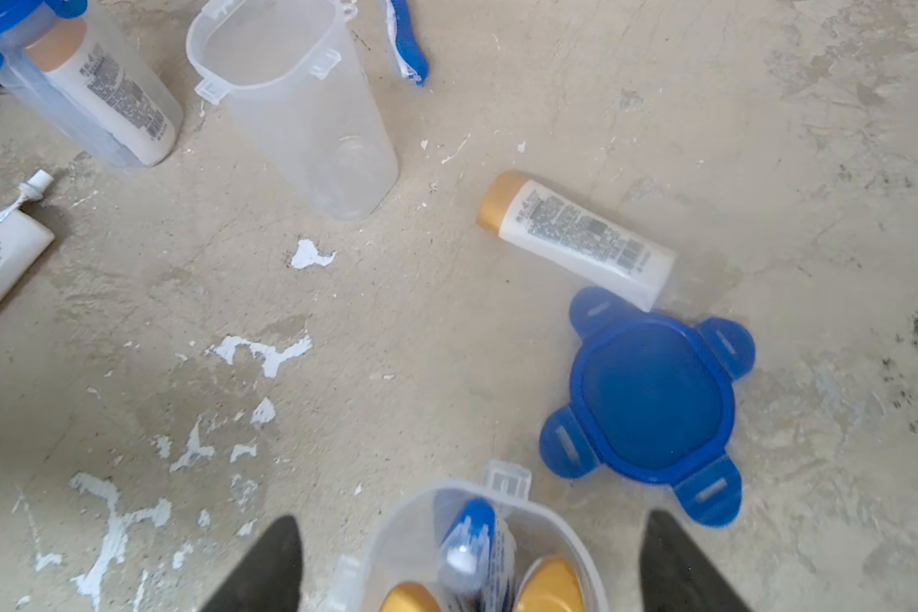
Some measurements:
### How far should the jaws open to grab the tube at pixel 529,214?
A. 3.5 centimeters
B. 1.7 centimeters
A

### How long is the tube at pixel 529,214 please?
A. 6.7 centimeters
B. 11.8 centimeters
B

